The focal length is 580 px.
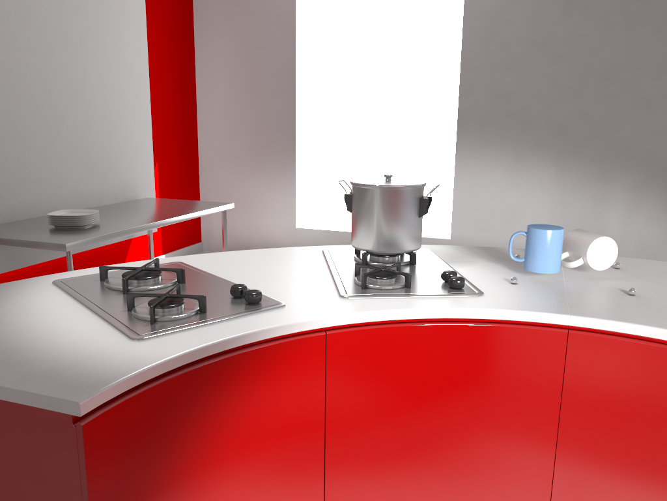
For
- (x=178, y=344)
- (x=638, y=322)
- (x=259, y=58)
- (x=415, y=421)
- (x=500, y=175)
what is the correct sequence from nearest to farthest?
(x=178, y=344) → (x=638, y=322) → (x=415, y=421) → (x=500, y=175) → (x=259, y=58)

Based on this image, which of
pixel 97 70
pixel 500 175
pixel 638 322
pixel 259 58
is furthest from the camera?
pixel 259 58

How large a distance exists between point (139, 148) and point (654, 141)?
12.3 ft

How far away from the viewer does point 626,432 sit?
1065 millimetres

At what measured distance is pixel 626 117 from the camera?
4.24 metres

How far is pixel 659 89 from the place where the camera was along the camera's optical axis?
13.5 feet

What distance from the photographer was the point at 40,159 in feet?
11.0

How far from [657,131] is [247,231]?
3.47 m

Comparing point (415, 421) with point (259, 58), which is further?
point (259, 58)

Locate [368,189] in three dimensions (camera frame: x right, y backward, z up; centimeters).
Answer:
(8, -137, 14)

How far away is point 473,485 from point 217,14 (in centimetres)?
490

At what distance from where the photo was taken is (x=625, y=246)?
14.5ft

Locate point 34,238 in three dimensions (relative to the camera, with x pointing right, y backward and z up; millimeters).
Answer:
(-1405, -2712, 57)

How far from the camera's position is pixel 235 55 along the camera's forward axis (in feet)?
16.9

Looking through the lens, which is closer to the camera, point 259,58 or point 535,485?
point 535,485

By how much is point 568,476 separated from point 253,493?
61 centimetres

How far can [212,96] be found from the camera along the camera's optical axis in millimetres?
5306

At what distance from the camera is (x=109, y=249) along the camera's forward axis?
14.5ft

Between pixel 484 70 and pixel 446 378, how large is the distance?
12.7 ft

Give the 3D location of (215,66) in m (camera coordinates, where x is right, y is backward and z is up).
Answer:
(-1.07, -5.24, 1.67)

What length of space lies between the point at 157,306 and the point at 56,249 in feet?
6.11

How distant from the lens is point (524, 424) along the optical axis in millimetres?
1135

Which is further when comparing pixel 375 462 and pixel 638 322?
pixel 375 462
